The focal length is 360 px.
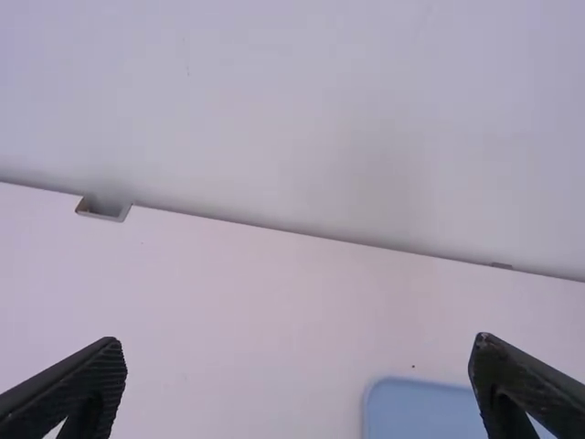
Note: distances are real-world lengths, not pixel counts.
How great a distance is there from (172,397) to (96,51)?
35.3 cm

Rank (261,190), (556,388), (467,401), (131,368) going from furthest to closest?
1. (261,190)
2. (467,401)
3. (131,368)
4. (556,388)

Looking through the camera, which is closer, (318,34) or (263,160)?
(318,34)

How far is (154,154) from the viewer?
44.8 cm

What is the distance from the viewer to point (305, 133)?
1.334 ft

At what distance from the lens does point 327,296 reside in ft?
1.470

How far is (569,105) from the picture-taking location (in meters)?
0.355

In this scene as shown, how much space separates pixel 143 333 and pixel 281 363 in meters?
0.152

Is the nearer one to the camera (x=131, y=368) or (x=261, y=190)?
(x=131, y=368)

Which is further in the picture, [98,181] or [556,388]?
[98,181]

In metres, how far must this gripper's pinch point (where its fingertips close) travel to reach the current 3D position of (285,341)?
0.323

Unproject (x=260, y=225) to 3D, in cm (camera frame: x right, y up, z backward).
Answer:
(-4.9, -0.2, -52.5)

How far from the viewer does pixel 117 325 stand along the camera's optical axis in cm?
38.4

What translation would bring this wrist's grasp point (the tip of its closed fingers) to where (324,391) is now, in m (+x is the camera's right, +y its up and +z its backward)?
(0.032, -0.142, -0.281)

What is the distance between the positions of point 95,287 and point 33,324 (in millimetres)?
66

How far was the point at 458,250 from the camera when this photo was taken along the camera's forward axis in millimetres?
527

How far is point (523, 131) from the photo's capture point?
0.379 m

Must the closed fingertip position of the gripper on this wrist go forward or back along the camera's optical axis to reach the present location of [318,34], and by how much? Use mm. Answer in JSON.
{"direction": "forward", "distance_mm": 232}

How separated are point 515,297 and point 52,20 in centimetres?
63.4

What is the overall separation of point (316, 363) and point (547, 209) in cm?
35.1

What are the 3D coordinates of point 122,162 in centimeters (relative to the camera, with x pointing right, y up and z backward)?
(-22.1, 8.0, -46.2)

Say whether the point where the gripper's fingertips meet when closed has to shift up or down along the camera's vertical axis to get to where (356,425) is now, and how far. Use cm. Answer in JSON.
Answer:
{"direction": "down", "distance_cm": 16.9}

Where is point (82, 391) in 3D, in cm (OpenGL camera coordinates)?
(-4.6, -3.7, -7.7)

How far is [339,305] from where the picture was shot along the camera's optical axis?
44.2 centimetres

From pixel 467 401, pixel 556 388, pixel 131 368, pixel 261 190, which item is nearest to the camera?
pixel 556 388

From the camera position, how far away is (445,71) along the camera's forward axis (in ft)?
1.121

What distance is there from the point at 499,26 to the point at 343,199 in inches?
9.67
